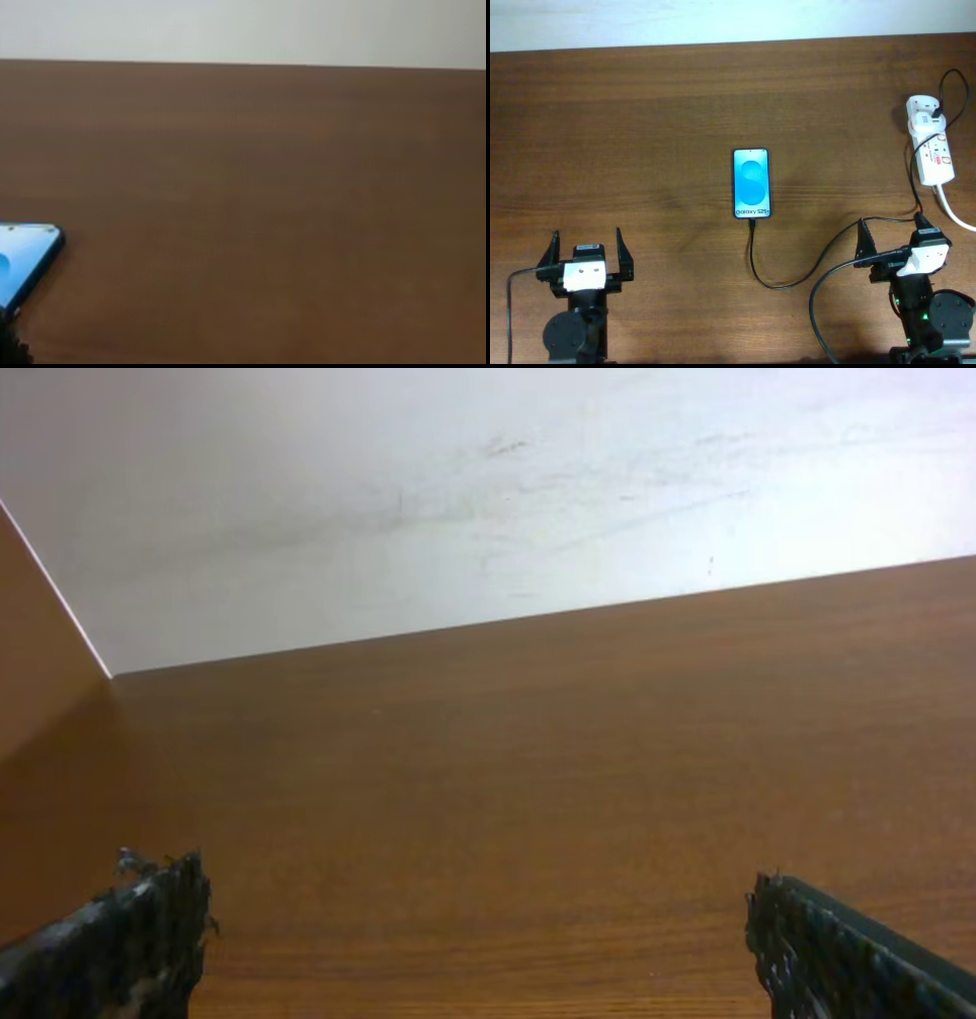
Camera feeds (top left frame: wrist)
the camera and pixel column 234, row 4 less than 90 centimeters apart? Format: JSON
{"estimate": true}
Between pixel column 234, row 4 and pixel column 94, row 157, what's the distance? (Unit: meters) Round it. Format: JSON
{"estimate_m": 0.23}
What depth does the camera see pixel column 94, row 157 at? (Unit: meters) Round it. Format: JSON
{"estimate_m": 0.49}
